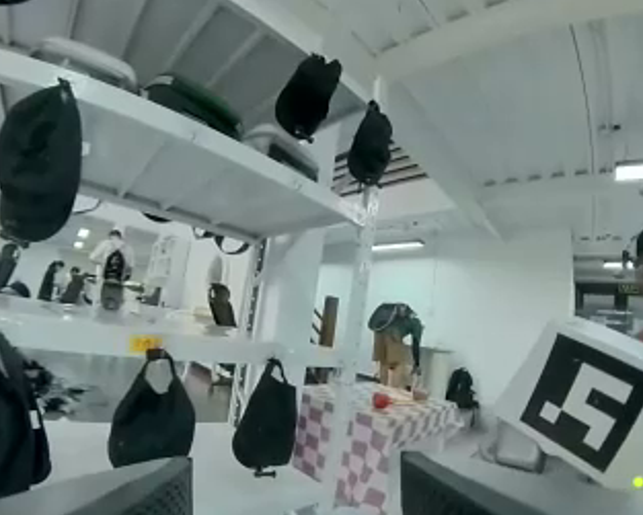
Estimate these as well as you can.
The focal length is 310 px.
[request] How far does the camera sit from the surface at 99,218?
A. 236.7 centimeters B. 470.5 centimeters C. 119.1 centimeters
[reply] B. 470.5 centimeters
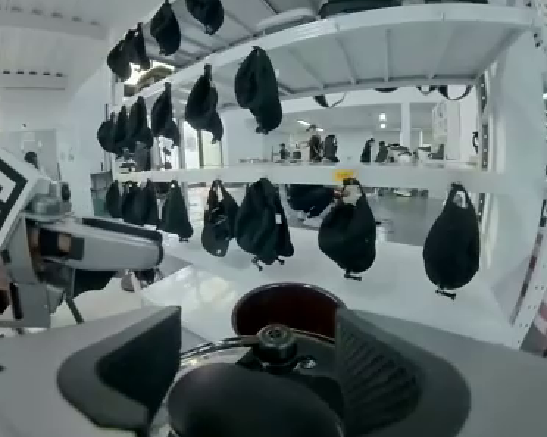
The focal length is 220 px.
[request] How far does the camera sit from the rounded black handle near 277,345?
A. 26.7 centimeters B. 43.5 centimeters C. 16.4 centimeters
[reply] C. 16.4 centimeters
